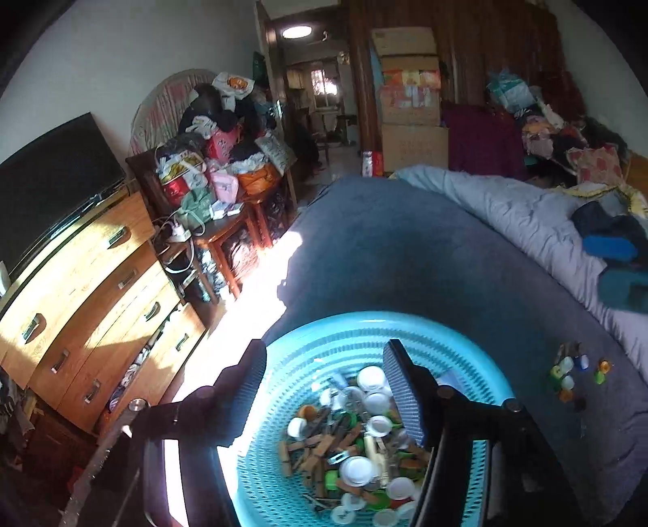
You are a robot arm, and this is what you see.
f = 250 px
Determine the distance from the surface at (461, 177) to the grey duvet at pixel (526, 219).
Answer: approximately 40.4 cm
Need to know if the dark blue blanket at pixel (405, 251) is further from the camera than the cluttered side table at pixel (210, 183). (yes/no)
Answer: no
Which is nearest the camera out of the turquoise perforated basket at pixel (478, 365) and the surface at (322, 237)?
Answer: the turquoise perforated basket at pixel (478, 365)
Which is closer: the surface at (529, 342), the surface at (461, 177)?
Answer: the surface at (529, 342)
